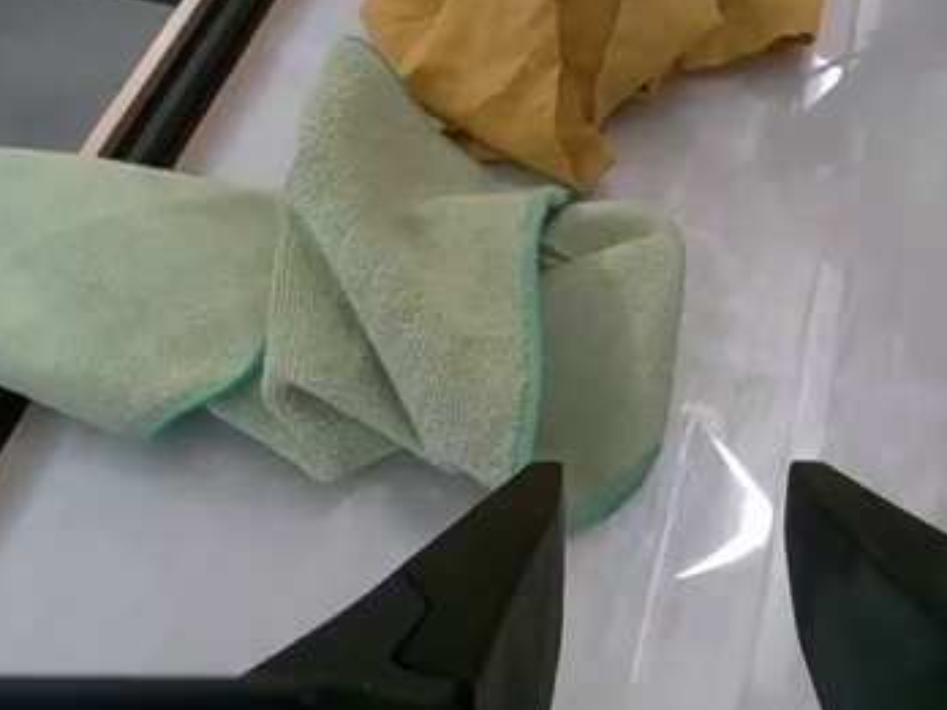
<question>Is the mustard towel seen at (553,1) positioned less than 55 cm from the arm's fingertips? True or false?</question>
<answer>true</answer>
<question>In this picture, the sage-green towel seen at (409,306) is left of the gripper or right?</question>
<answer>Hmm, left.</answer>
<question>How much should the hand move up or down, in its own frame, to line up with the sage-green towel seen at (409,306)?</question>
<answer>Move 3.1 cm down.</answer>
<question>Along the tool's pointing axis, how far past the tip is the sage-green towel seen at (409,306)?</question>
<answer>Still 18.8 cm.</answer>
